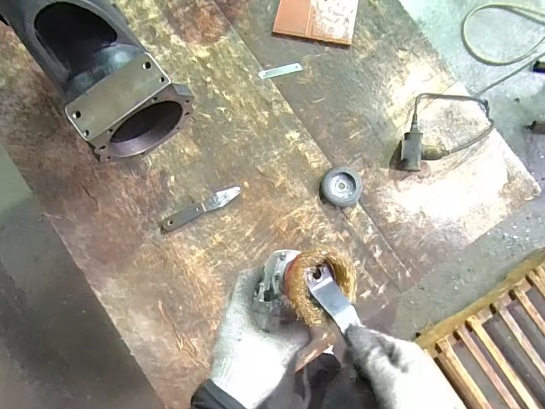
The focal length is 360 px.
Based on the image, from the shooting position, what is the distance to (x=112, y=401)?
1265 millimetres

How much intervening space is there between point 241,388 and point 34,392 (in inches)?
50.11

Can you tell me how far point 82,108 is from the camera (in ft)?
1.82

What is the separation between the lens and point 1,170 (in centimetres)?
127.0

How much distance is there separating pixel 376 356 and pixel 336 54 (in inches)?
28.13

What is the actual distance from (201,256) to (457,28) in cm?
138.3

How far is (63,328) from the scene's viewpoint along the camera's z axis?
1.24 m

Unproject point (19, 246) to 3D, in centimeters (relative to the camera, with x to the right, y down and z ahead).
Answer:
(-91.4, 15.0, 131.9)

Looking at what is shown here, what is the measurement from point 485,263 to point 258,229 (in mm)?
928

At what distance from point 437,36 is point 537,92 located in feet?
1.47

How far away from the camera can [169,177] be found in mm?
800

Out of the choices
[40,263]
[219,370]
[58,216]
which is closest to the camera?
[219,370]

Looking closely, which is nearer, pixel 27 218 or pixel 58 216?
pixel 58 216

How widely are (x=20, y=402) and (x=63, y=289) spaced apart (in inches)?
15.69

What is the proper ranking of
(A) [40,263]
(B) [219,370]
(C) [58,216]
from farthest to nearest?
(A) [40,263] → (C) [58,216] → (B) [219,370]

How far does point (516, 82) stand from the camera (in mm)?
1421

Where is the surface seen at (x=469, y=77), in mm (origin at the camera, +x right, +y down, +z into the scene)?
(766, -495, 1417)

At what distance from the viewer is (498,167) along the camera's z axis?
0.83 metres

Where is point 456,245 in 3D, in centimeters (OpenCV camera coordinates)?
(40.5, 8.9, 80.2)

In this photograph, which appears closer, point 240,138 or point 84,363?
point 240,138

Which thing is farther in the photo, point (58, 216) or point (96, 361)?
point (96, 361)

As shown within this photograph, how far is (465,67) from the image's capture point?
1.43 metres

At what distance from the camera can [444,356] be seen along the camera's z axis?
45.05 inches
